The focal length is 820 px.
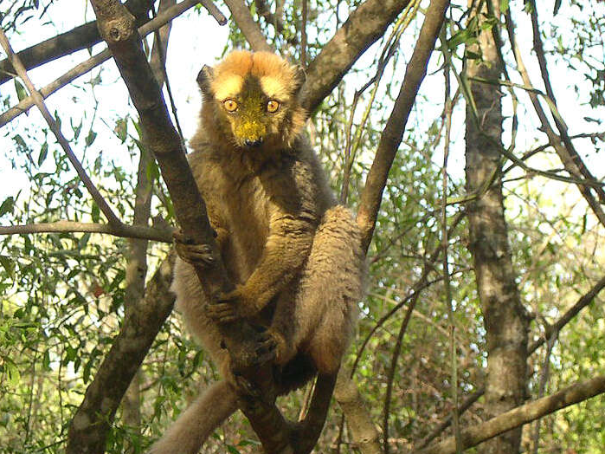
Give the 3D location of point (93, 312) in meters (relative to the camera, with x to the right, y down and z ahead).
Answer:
(-2.14, 0.87, 8.45)

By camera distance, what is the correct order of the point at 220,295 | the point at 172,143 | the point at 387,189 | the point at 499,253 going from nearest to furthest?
1. the point at 172,143
2. the point at 220,295
3. the point at 499,253
4. the point at 387,189

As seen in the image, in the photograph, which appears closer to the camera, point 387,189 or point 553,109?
point 553,109

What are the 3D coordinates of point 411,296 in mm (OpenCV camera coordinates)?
(703, 449, 5310)

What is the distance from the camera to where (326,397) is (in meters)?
3.93

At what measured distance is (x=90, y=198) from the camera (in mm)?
6905

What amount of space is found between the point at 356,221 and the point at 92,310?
4.97 metres

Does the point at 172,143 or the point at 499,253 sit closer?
the point at 172,143

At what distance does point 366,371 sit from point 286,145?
15.1 ft

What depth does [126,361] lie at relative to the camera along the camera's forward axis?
17.5 feet

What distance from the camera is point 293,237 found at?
4114 millimetres

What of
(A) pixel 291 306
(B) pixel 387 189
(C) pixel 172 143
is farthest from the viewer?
(B) pixel 387 189

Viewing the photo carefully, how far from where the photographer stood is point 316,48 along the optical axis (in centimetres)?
707

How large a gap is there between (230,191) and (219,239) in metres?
0.28

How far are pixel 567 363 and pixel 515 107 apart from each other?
573cm

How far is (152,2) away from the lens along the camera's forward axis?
17.2 feet

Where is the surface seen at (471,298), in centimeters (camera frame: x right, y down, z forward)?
(174, 74, 849)

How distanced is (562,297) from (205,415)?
5.01 meters

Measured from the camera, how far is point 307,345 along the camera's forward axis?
4.10 metres

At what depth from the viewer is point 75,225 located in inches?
151

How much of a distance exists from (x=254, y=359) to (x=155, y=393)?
6.69 meters

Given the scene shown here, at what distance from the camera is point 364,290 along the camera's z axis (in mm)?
4468

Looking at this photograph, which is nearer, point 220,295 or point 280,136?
point 220,295
